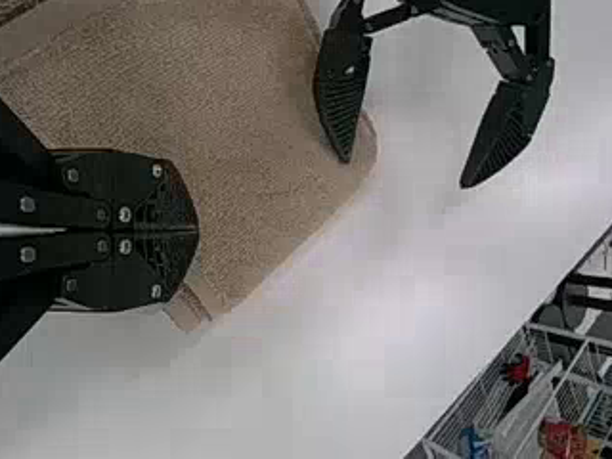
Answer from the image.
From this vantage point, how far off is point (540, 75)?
25.2 cm
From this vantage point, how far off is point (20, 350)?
22.0 cm
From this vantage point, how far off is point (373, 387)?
34.7 cm
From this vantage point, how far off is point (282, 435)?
30.2 cm
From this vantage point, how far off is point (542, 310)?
199.2 cm
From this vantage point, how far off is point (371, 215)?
34.0 cm
